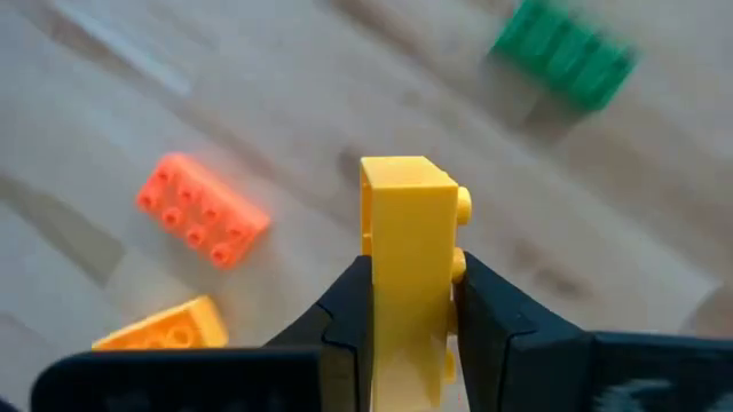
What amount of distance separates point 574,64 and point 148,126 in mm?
236

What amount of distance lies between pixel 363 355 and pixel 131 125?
0.719 feet

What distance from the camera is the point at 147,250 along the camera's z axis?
0.739ft

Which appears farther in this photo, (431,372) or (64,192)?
(64,192)

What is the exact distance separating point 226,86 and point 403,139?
0.107 metres

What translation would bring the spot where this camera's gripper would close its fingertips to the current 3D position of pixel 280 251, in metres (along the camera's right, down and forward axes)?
(-0.066, 0.008, 0.112)

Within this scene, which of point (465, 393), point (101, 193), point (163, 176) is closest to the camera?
point (465, 393)

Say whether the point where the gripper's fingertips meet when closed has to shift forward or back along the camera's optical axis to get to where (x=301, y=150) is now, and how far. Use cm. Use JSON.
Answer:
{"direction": "forward", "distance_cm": 10.6}

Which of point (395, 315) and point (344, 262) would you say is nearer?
point (395, 315)

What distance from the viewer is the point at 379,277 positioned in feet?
0.286

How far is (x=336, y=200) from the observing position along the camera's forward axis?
217 mm

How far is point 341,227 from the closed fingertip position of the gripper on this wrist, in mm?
113

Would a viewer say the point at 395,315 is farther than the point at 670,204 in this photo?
No

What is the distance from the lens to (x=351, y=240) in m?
0.218

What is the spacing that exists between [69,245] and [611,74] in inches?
12.64

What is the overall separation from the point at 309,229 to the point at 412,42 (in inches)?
4.76

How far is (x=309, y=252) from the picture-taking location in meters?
0.220

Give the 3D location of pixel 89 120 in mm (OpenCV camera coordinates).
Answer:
(-170, -51, 220)

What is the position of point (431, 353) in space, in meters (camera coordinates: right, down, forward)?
(0.014, 0.036, 0.092)

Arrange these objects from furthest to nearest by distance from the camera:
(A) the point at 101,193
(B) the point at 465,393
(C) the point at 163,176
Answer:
1. (A) the point at 101,193
2. (C) the point at 163,176
3. (B) the point at 465,393

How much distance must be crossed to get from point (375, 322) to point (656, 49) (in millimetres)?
221

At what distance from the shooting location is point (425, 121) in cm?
21.0

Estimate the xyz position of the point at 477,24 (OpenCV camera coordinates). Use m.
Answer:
(0.057, -0.101, 0.204)

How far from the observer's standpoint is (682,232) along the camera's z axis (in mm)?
209

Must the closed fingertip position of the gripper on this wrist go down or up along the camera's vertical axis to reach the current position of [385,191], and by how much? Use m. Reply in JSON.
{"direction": "up", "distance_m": 0.022}

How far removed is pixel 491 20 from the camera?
0.668ft

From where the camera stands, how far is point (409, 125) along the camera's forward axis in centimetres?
21.1
